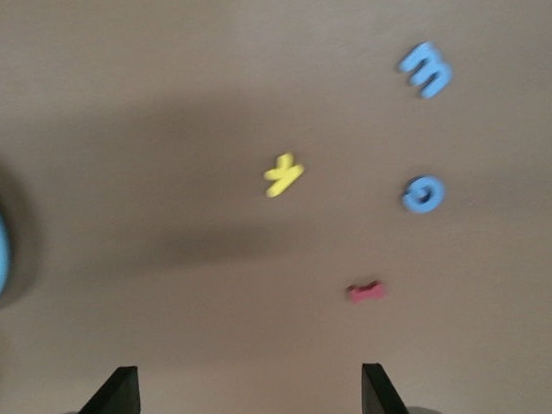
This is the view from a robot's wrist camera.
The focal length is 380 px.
(1) Based on this wrist cam shot, is the red letter @ x=363, y=291 left of where the TCP is now? (Y/N)
Solution: N.
(2) Along the gripper's forward direction, how far do the fingertips have left to the red letter @ x=363, y=291 (millimeters)? Roughly is fine. Say it as you would aloud.
Solution: Two hundred four millimetres.
